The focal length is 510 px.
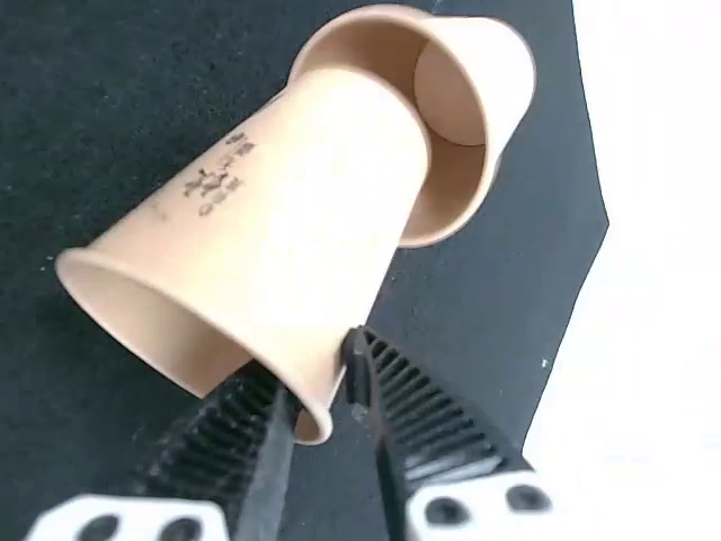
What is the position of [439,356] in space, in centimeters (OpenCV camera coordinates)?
(5.7, 6.3, 34.3)

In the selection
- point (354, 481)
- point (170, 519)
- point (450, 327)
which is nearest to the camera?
point (170, 519)

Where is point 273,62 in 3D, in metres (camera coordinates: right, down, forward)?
(-0.028, -0.070, 0.180)

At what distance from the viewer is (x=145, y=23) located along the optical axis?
0.142 metres

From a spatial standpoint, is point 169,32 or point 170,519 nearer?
point 170,519

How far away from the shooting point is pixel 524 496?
81 mm

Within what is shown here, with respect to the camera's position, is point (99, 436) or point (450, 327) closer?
point (99, 436)

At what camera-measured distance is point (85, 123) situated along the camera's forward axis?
0.443 feet

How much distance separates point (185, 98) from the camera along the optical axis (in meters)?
0.156

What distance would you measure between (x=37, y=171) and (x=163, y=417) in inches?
3.60

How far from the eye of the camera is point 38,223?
13.3cm

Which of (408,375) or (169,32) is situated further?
(169,32)

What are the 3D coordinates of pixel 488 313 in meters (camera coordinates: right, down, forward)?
(0.102, 0.039, 0.389)

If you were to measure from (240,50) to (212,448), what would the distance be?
12.8 centimetres

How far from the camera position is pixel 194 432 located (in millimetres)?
92

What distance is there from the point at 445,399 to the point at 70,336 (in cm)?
10.9

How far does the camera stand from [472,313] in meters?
0.367

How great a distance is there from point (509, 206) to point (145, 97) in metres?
0.284

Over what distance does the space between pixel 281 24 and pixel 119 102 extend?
0.066 metres

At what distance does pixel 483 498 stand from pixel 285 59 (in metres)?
0.158

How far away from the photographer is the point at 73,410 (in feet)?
0.498

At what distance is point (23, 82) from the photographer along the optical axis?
121 millimetres

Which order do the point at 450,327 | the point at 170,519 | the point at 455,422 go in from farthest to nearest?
1. the point at 450,327
2. the point at 455,422
3. the point at 170,519
